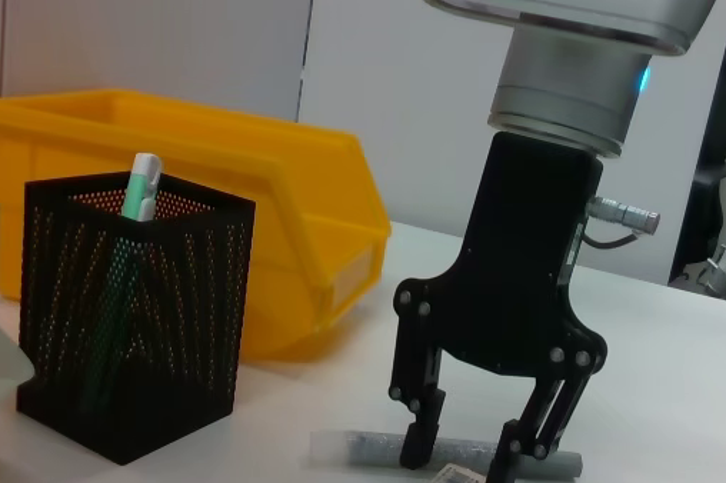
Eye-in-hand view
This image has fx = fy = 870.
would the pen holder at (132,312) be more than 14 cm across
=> No.
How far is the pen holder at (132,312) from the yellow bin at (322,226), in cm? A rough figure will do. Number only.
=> 24
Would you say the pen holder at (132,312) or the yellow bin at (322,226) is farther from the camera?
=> yellow bin
